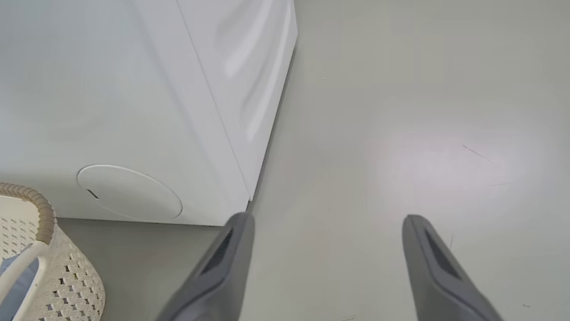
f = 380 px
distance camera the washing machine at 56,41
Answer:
about 10.0 inches
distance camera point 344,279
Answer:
about 15.1 inches
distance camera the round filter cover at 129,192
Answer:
about 15.5 inches
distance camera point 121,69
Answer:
about 10.4 inches
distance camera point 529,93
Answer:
about 20.1 inches
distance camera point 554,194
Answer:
about 15.8 inches
